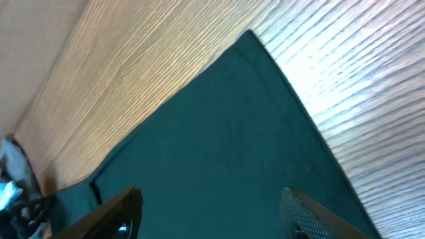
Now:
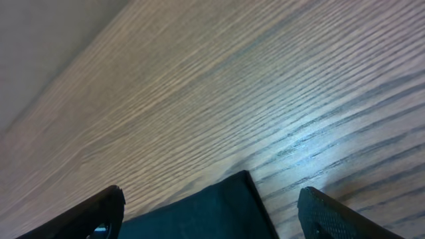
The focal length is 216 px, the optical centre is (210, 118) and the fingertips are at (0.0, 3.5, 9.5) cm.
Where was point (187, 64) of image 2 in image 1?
out of view
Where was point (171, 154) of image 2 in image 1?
[194, 41]
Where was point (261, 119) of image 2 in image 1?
out of view
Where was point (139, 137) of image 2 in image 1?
[166, 39]
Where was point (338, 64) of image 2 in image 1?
out of view
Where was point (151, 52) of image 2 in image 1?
out of view
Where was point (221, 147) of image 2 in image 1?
[230, 22]
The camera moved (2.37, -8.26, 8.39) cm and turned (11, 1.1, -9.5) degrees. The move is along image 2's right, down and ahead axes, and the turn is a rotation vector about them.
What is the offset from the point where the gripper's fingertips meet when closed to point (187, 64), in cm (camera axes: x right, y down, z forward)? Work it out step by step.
Same point in image 1: out of view, so can't triangulate
Depth by eye ≈ 22.1 cm
Right of the camera = (x - centre x) × depth / focal length = (187 - 210) × 22.1 / 216 = -2.4 cm
Down from the camera = (y - centre y) × depth / focal length = (64 - 118) × 22.1 / 216 = -5.5 cm
Offset = (right, down, depth) - fingertips = (-2.4, -5.5, 22.1) - (0.0, 3.5, 9.5) = (-2.4, -9.0, 12.6) cm
Would closing now pinch that exact spot? no
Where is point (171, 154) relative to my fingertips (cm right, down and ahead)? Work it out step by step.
Same point in image 1: (194, 41)
Lens distortion: small
Corrected for the turn = (194, 41) rotated by (-11, -1.1, 9.5) degrees = (200, 83)
Disparity in y = 83 - 154 = -71 px
Pixels from centre = 83 - 118 = -35 px
Depth = (focal length × move down - pixels from centre × move ahead) / disparity = (216 × (-8.26) - (-35) × 8.39) / (-71) = (-1784.16 - (-293.65)) / (-71) = -1490.51 / (-71) = 21.0 cm
Right of the camera = (x - centre x) × depth / focal length = (171 - 210) × 21.0 / 216 = -3.8 cm
Down from the camera = (y - centre y) × depth / focal length = (154 - 118) × 21.0 / 216 = 3.5 cm
Offset = (right, down, depth) - fingertips = (-3.8, 3.5, 21.0) - (0.0, 3.5, 9.5) = (-3.8, 0.0, 11.5) cm
Would closing now pinch that exact spot? no
